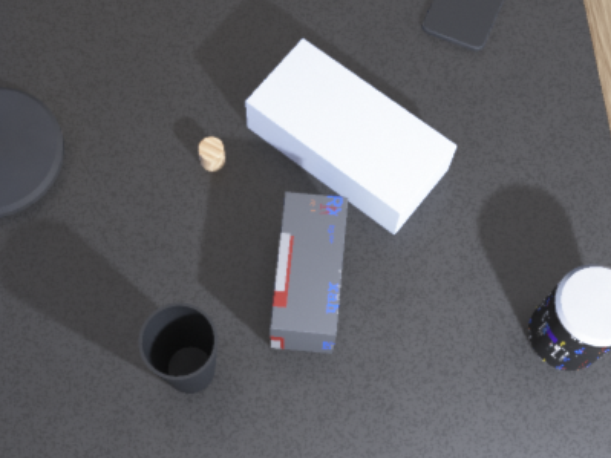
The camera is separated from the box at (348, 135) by 970 millimeters.
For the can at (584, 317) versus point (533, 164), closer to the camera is the can at (584, 317).
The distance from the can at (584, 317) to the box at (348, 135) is 284 millimeters.
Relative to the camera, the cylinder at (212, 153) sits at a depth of 995 millimeters.
